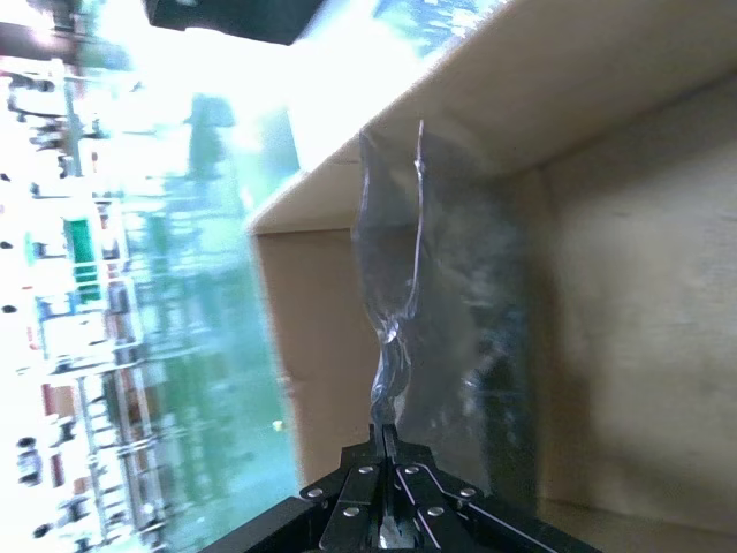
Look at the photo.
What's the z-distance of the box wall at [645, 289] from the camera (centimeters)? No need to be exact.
25 centimeters.
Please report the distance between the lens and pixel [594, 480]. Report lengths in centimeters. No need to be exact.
29 centimeters.
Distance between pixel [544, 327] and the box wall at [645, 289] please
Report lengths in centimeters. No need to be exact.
7 centimeters.
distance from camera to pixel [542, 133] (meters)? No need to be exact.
0.24 meters.
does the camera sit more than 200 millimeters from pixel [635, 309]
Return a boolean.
True
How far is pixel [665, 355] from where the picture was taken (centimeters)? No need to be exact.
25 centimeters.
